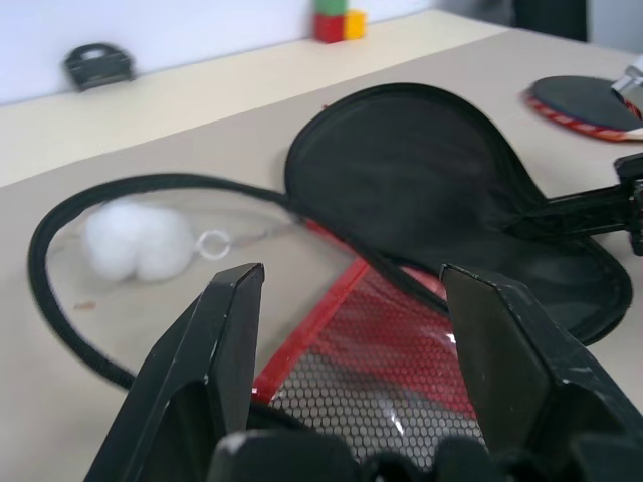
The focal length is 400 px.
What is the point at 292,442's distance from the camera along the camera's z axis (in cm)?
5.6

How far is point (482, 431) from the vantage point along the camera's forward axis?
0.256ft

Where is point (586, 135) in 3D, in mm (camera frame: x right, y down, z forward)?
(280, -117, 410)

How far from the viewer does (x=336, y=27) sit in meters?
0.62

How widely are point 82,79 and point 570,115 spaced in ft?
1.82

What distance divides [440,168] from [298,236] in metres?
0.14

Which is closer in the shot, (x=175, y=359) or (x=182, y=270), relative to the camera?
(x=175, y=359)

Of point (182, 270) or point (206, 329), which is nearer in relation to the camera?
point (206, 329)

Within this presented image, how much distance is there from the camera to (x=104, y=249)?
0.651ft

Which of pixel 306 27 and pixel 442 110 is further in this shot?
pixel 306 27

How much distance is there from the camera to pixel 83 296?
207mm

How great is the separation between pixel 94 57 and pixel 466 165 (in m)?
0.44

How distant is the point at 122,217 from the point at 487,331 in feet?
0.64

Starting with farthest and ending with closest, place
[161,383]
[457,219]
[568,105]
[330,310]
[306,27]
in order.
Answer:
1. [306,27]
2. [568,105]
3. [457,219]
4. [330,310]
5. [161,383]

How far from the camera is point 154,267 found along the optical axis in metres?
0.21

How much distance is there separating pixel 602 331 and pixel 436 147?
185mm

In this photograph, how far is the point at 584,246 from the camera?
278 mm

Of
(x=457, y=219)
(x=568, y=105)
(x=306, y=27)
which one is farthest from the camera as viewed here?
(x=306, y=27)

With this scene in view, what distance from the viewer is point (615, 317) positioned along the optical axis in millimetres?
234

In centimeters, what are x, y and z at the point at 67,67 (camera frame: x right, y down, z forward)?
(-29.2, -20.5, 44.5)

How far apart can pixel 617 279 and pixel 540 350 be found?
250mm

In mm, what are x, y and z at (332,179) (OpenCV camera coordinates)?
(8, -52, 307)

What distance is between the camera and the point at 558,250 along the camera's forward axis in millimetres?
276
